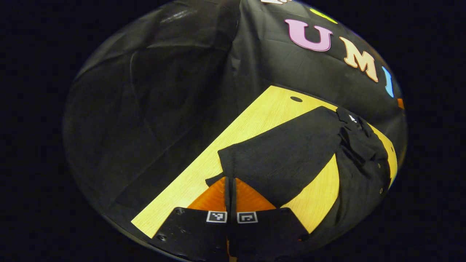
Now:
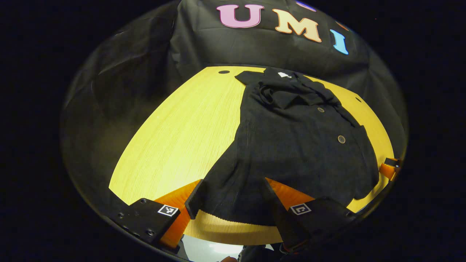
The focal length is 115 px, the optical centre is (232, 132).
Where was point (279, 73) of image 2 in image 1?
[349, 116]
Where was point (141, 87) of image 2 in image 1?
[194, 87]
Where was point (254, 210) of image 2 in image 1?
on the gripper
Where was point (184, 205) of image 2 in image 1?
on the gripper
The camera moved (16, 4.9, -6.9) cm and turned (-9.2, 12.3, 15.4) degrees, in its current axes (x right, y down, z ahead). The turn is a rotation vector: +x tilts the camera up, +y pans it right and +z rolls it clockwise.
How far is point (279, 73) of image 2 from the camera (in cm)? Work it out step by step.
Match in image 1: (349, 116)
Lens distortion: too large to triangulate
Depth ≈ 42.4 cm
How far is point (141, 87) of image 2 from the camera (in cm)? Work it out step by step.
Match in image 1: (194, 87)
Lens distortion: too large to triangulate
Depth ≈ 37.6 cm
